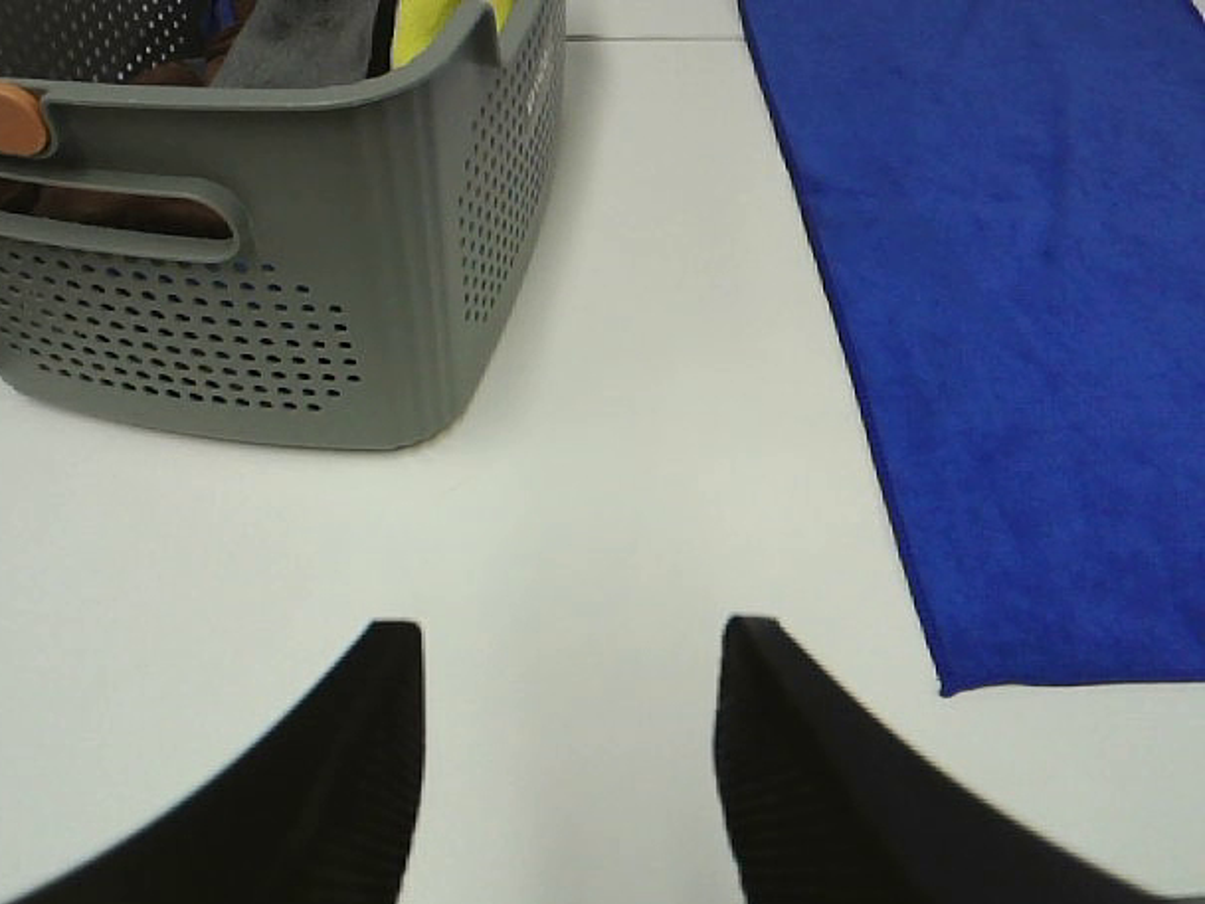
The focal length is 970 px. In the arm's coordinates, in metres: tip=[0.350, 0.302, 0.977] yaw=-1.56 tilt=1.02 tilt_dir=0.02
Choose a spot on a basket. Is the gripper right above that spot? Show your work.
Basket: at (380, 202)
Where the gripper would land: below the image
Offset right in the image ≈ -0.064 m
Offset up in the image ≈ 0.220 m
Image right, in the arm's axes = (cos(yaw), sin(yaw)) = (cos(-1.56), sin(-1.56)) = (0.011, -1.000)
Image up, in the arm's axes = (-sin(yaw), cos(yaw)) = (1.000, 0.011)
Move = offset right × image right + offset up × image up = -0.064 × (0.011, -1.000) + 0.220 × (1.000, 0.011) = (0.219, 0.066) m
Target = tip + move = (0.350, 0.302) + (0.219, 0.066) = (0.569, 0.368) m
Distance to move = √(0.219² + 0.066²) = 0.229 m
Lined up (within 0.02 m)? 0.229 ≥ 0.02, so no
